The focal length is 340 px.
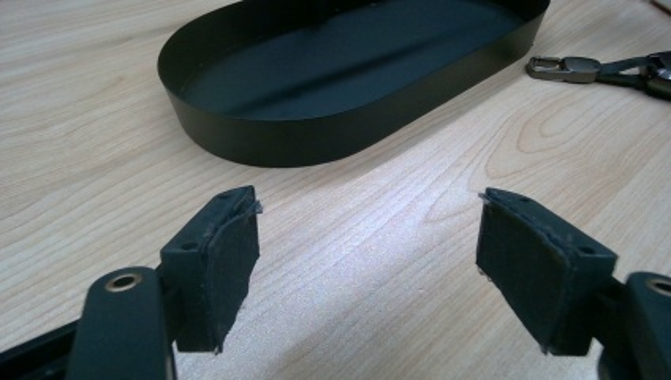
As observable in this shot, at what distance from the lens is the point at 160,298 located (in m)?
0.061

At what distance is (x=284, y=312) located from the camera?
0.426ft

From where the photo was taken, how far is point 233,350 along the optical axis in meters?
0.121

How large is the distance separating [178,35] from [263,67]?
57 millimetres

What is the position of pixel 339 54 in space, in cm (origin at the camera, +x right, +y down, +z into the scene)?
(0.4, -10.0, 25.5)

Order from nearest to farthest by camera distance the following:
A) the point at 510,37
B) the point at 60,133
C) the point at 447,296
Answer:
1. the point at 447,296
2. the point at 60,133
3. the point at 510,37

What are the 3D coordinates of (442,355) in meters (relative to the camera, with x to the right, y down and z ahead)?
(0.038, 0.058, 0.119)

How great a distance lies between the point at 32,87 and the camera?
23.4 centimetres

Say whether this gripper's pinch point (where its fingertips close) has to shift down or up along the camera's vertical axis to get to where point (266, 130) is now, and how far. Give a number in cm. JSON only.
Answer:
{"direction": "up", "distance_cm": 3.4}

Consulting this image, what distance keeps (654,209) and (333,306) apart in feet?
0.512

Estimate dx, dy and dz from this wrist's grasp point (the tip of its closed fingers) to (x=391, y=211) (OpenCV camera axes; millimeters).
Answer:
(16, 4, 48)

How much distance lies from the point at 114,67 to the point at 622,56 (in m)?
0.377

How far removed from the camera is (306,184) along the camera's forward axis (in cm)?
17.3

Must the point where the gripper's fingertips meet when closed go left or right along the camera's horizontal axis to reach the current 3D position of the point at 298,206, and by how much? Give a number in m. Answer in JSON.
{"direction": "left", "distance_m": 0.028}

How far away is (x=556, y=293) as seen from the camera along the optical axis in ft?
0.223

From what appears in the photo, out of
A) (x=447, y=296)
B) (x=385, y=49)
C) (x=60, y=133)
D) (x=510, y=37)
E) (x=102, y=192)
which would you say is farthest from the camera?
(x=385, y=49)

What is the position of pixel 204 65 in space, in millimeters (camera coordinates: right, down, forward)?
(-91, -87, 241)

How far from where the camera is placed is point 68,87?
0.766 ft

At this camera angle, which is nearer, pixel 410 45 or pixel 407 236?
pixel 407 236

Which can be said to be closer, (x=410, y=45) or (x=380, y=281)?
(x=380, y=281)

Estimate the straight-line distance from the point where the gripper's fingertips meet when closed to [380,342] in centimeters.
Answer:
4.9

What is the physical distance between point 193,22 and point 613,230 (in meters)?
0.262

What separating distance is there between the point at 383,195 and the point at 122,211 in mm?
126

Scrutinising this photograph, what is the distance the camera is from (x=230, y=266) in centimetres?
8.2

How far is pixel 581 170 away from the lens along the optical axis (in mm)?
176

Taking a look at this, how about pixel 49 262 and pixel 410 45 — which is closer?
pixel 49 262

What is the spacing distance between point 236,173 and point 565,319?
0.497 ft
